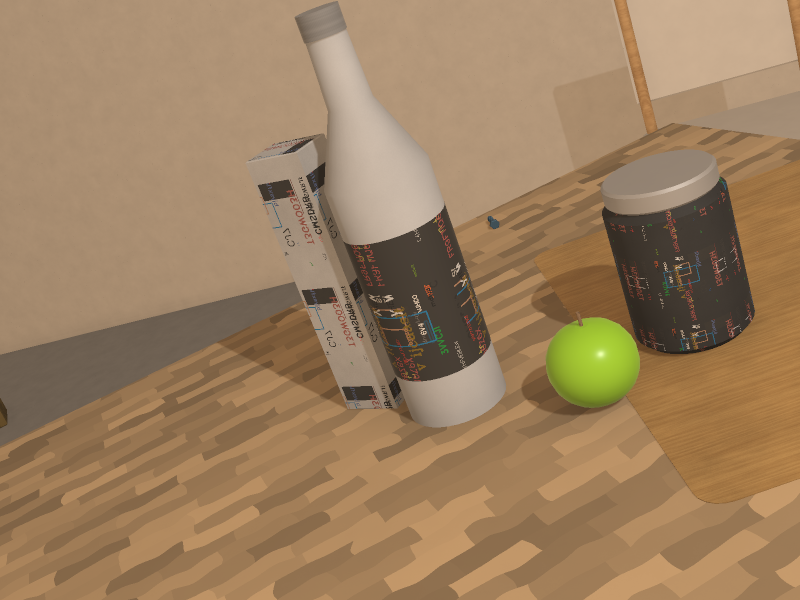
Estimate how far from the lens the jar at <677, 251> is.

roughly 65.0 centimetres

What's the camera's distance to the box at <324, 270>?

roughly 72.4 centimetres

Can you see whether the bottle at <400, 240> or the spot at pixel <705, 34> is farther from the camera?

the spot at pixel <705, 34>

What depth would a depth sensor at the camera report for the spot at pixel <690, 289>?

roughly 66.0 centimetres

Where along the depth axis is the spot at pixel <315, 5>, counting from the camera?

roughly 333.3 centimetres

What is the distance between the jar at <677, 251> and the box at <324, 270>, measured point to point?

roughly 25.1 centimetres

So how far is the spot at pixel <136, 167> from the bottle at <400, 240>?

roughly 327.6 centimetres

